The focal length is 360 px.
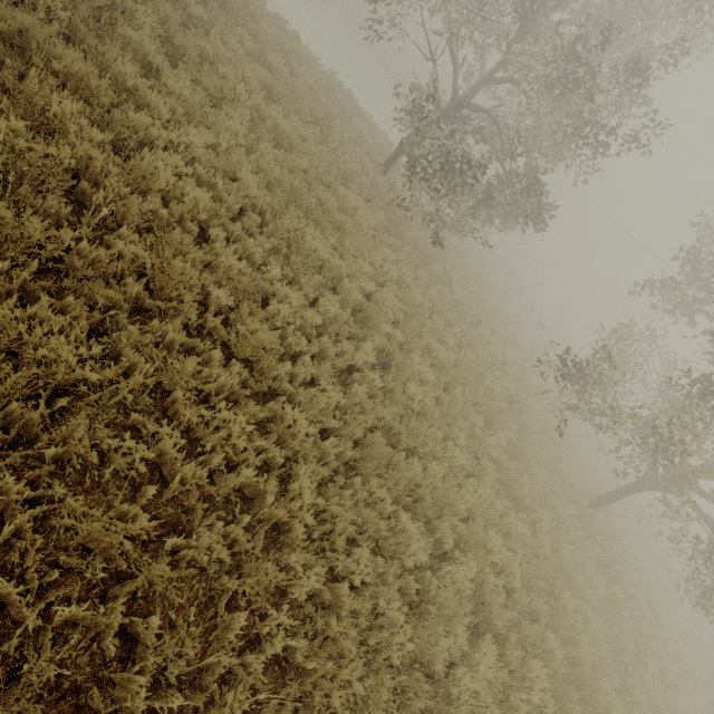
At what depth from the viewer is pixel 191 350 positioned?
4.55m

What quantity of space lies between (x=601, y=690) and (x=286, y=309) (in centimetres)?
994

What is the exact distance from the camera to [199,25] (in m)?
9.09

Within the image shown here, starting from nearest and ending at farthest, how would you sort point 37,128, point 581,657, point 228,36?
point 37,128 < point 581,657 < point 228,36

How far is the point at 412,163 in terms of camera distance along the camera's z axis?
11.5 metres

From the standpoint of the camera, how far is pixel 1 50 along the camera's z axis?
14.6 feet

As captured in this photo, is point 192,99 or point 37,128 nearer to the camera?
point 37,128

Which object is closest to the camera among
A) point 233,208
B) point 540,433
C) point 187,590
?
point 187,590

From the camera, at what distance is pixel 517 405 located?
1255 centimetres

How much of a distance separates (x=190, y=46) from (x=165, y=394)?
8030mm

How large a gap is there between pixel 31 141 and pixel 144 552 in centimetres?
469

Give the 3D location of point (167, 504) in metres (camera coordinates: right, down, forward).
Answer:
(-1.85, 1.44, 3.49)

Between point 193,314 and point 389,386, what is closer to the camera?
point 193,314

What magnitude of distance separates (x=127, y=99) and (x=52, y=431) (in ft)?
17.8

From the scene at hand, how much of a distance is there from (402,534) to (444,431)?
3.42m

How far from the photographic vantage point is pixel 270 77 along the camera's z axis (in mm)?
10961

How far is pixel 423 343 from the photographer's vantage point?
28.8 feet

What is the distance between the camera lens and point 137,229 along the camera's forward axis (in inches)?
189

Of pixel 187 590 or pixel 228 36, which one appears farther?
pixel 228 36

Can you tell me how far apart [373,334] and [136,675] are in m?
6.13

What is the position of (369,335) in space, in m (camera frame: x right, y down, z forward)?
(0.28, -0.47, 7.68)

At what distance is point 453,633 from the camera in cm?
511
